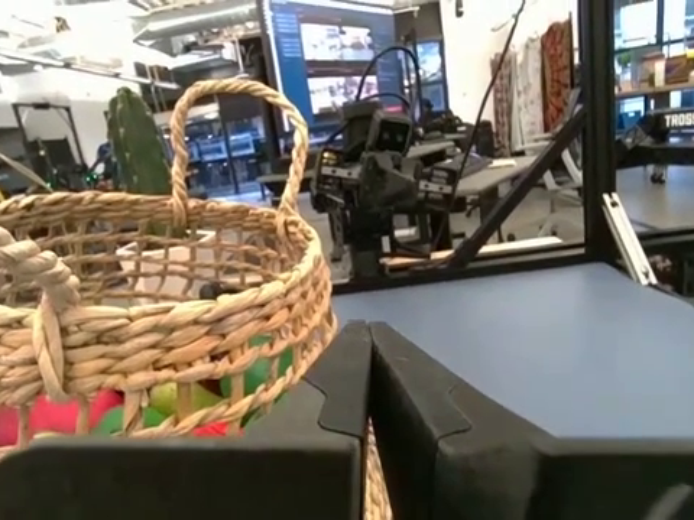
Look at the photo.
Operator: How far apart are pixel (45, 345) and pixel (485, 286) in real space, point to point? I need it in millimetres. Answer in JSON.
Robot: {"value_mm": 625}
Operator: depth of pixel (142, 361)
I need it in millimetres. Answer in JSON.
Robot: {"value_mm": 177}
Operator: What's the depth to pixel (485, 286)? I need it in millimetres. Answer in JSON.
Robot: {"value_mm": 705}
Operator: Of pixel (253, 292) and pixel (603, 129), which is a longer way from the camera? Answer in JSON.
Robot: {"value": "pixel (603, 129)"}
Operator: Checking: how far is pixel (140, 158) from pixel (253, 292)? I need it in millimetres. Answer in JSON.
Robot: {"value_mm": 518}
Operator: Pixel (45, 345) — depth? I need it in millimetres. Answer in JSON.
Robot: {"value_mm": 166}
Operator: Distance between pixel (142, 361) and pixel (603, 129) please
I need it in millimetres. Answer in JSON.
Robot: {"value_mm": 732}
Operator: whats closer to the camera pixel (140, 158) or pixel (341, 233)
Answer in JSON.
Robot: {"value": "pixel (140, 158)"}
